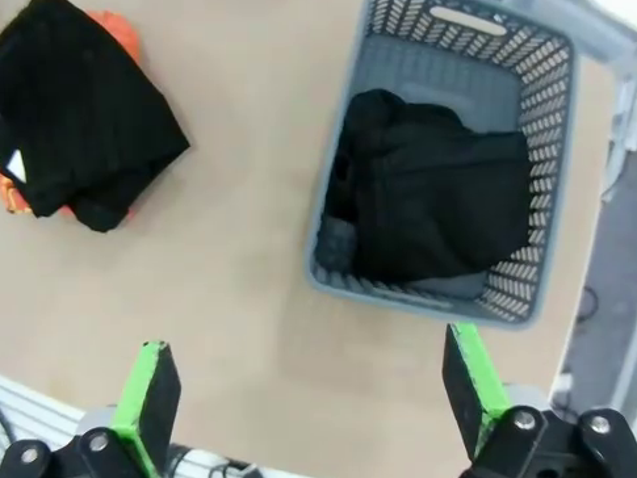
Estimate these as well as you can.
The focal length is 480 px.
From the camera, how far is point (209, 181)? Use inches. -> About 20.4 in
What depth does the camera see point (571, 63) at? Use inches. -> About 16.0 in
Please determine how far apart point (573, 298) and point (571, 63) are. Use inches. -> About 11.3 in
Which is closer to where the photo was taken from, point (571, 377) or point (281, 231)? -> Point (281, 231)
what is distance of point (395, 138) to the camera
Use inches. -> About 15.9 in
